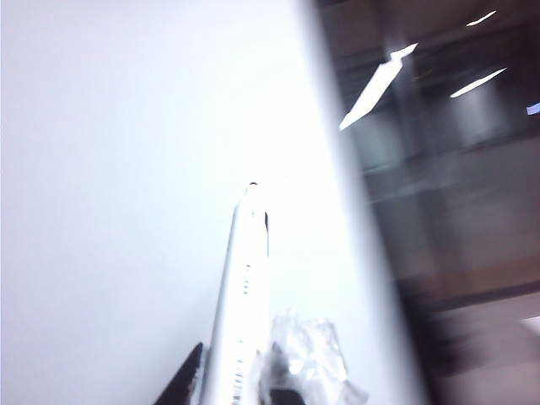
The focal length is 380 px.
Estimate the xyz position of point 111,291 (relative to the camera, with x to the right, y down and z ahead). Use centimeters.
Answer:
(-13.6, 7.6, 32.3)

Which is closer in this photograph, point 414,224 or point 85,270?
point 85,270

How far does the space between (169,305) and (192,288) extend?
2.4 centimetres

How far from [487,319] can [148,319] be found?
273.0cm

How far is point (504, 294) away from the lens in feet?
8.890

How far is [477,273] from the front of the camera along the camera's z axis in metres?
2.741

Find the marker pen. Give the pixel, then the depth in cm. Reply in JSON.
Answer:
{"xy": [245, 286], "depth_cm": 11.1}

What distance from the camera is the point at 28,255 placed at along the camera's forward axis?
1.065ft

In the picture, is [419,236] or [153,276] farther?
[419,236]

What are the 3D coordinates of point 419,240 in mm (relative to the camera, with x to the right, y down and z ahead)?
(1041, 284, 2763)

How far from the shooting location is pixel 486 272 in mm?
2736

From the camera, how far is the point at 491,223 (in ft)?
8.982

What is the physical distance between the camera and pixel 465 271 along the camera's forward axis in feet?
9.006

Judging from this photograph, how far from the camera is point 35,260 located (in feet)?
1.063

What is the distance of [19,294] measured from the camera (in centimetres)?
32.3

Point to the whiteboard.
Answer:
(126,169)

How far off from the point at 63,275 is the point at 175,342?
0.110m

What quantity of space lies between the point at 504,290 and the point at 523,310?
198 millimetres

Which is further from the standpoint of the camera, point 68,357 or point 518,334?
point 518,334
